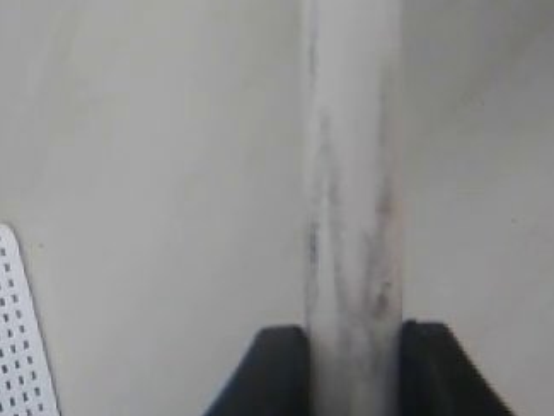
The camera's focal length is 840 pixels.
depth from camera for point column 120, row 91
Close to 42.9 cm.

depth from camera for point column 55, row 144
Close to 48.8 cm.

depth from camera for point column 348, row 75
Close to 10.1 cm.

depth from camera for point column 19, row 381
Close to 51.3 cm.

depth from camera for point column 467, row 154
Close to 28.0 cm.

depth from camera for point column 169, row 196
Close to 41.4 cm.

